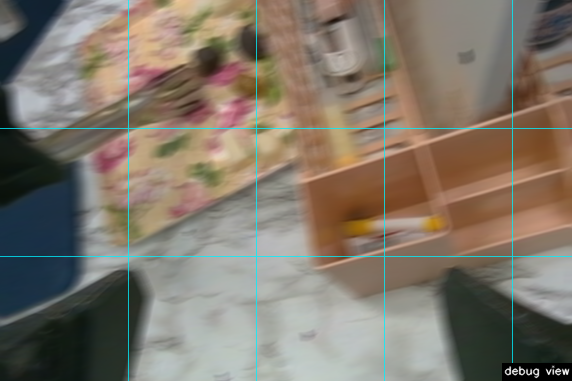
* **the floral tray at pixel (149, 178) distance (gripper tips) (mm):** 394
